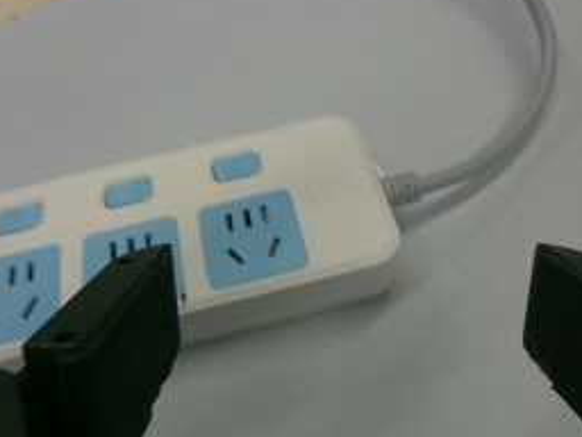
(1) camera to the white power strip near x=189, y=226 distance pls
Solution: Along the camera's viewing axis, the white power strip near x=189, y=226 is 7.0 in out.
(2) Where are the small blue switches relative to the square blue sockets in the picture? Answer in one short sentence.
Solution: Each blue switch is just above a blue socket.
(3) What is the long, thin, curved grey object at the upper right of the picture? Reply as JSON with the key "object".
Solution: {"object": "power cord"}
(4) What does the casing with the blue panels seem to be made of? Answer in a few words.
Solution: Hard white plastic
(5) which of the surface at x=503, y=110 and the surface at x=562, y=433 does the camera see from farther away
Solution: Depth comparison of the surface at x=503, y=110 and the surface at x=562, y=433: the farther is the surface at x=503, y=110.
